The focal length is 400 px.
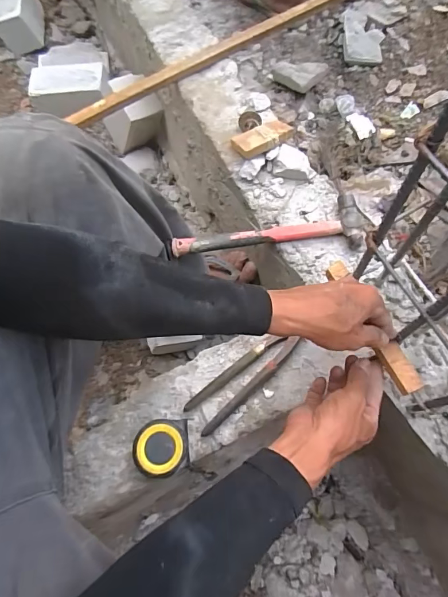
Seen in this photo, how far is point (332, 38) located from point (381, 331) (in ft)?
2.822

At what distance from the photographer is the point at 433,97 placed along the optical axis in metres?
0.893

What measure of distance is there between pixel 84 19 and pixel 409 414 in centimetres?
140.8

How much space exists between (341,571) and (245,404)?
1.358 ft

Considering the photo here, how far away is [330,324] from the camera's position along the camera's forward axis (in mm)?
386

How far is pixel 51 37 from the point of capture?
1.185m

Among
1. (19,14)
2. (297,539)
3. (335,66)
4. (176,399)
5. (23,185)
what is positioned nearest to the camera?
(23,185)

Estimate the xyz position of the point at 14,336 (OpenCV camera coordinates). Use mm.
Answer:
(-197, 34, 391)

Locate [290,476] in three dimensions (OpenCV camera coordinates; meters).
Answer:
(0.064, 0.165, 0.395)

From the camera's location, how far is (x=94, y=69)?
3.277ft

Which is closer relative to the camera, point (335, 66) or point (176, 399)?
point (176, 399)

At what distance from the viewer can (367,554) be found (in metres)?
0.769

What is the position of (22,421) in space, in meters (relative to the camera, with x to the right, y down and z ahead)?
(-0.187, 0.112, 0.394)

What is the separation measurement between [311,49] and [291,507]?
1024 millimetres

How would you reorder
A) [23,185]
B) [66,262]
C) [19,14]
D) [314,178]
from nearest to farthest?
[66,262] → [23,185] → [314,178] → [19,14]

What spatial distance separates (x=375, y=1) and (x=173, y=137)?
2.104 ft

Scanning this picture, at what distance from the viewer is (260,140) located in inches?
26.49

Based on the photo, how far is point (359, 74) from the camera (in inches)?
36.42

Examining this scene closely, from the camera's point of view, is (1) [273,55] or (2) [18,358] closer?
(2) [18,358]

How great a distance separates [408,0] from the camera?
38.47 inches

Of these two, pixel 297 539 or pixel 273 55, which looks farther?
pixel 273 55

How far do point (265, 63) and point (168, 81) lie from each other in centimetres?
34.0

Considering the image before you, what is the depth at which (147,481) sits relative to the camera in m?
0.555
